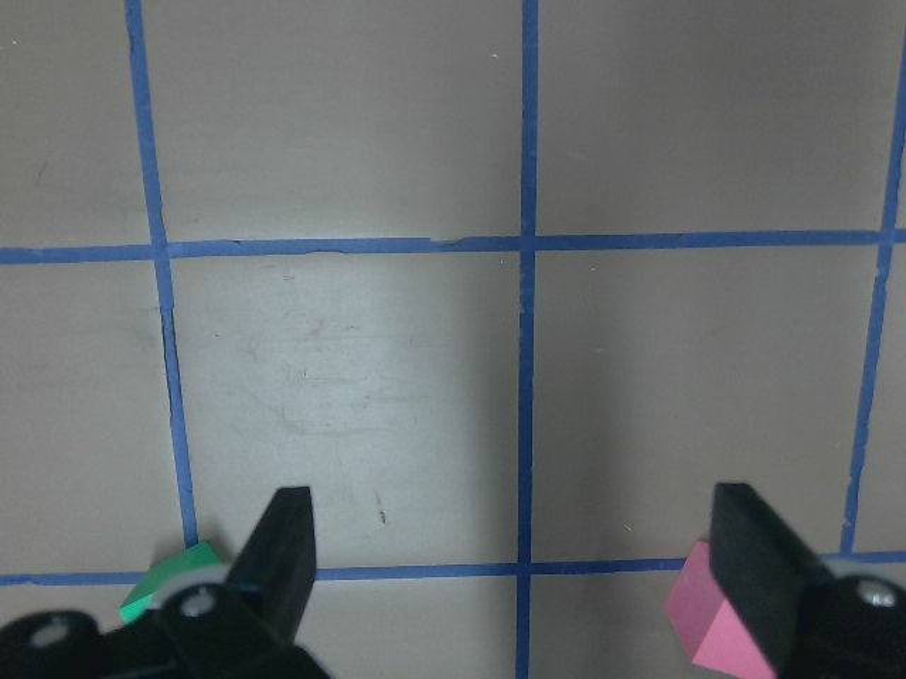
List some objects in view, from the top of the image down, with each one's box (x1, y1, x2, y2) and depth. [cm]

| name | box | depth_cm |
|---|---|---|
| pink block | [665, 540, 774, 679] | 43.2 |
| green block | [119, 542, 222, 624] | 46.6 |

